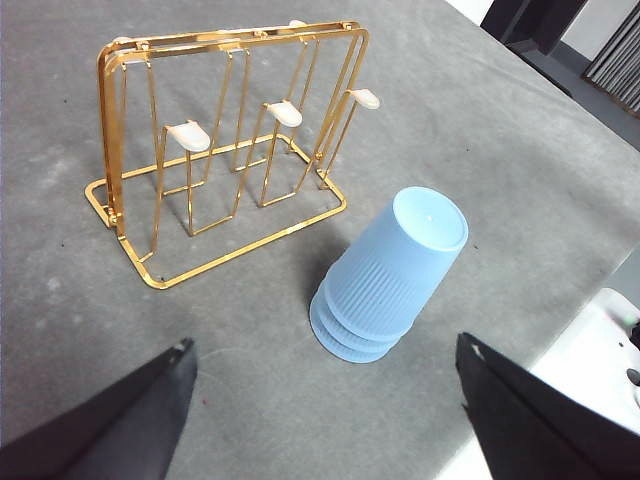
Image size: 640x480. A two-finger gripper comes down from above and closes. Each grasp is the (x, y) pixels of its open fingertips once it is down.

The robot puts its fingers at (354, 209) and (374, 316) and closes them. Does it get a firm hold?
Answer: No

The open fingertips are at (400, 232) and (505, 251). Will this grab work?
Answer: No

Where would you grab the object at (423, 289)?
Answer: [[357, 216], [456, 287]]

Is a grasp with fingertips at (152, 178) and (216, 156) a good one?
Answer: Yes

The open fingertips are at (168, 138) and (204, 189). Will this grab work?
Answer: Yes

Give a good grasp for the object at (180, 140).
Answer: [[137, 176], [218, 146]]

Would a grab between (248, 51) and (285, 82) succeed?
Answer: Yes

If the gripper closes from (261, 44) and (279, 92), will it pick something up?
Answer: Yes

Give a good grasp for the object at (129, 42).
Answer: [[245, 55], [268, 81]]

